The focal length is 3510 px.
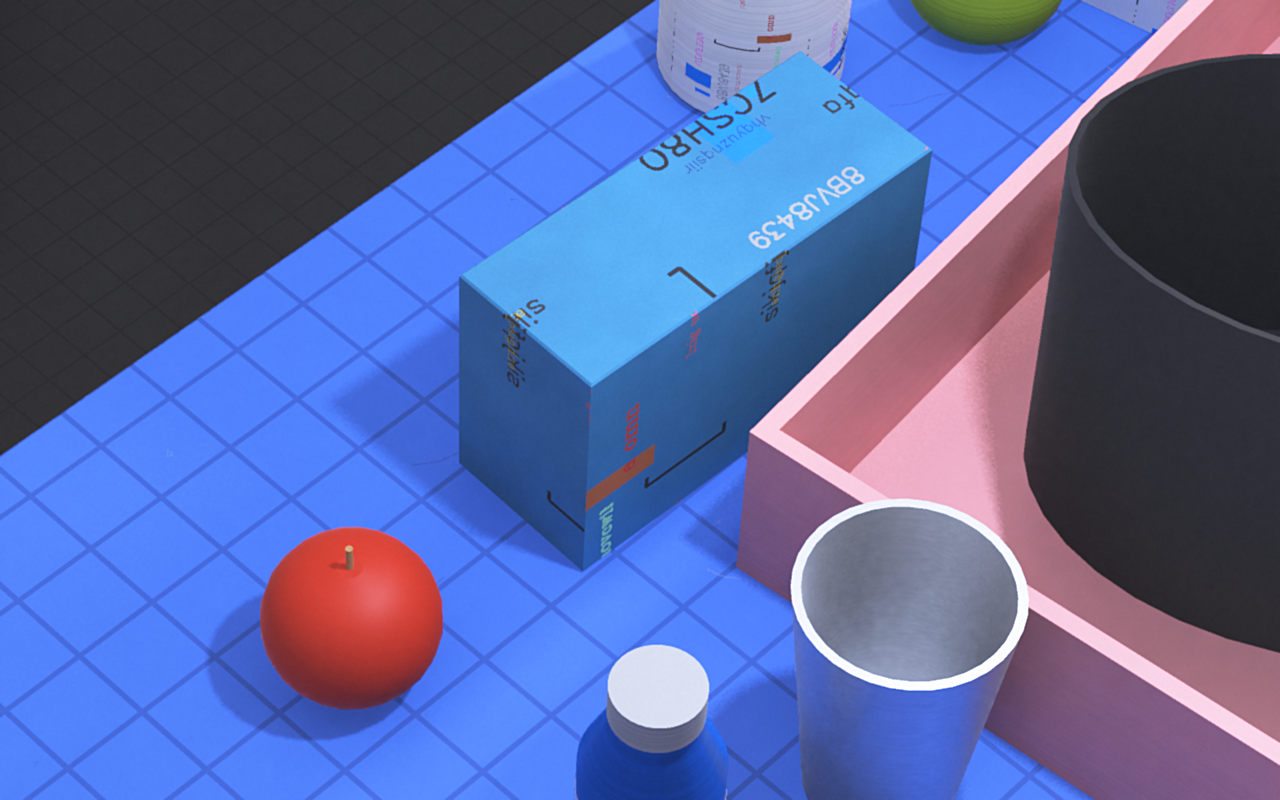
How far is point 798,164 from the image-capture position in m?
1.214

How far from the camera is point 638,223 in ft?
3.916

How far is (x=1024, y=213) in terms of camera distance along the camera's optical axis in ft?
4.145

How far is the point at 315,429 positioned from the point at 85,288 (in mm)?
1249

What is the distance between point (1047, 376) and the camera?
1170 mm

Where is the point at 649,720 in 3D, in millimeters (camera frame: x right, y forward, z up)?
(3, 1029, -94)

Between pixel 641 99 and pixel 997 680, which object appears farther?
pixel 641 99

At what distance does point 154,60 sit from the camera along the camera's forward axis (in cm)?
262.3

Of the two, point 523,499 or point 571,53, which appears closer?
point 523,499

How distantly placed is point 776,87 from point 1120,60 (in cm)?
21.7

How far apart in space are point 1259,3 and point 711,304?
0.312m

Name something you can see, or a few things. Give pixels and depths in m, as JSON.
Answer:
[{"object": "box", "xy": [681, 304], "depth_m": 1.171}]

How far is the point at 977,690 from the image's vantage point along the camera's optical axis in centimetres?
108.5

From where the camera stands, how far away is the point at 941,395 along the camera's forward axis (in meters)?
1.279

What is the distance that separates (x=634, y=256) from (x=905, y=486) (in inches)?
5.59

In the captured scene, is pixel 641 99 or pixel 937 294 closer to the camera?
pixel 937 294

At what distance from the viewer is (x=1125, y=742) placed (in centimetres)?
114.1

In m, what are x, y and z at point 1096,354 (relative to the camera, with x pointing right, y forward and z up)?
(0.147, 1.128, 0.015)
